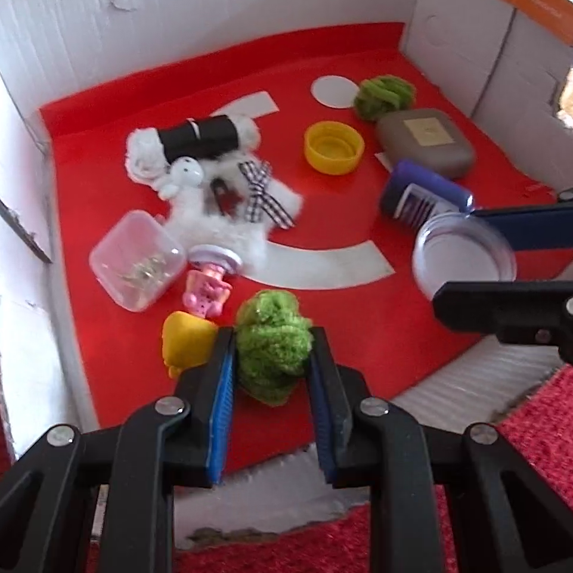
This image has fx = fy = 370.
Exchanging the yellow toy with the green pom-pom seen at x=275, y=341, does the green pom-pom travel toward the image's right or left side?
left

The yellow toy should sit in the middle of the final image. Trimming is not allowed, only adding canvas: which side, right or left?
left

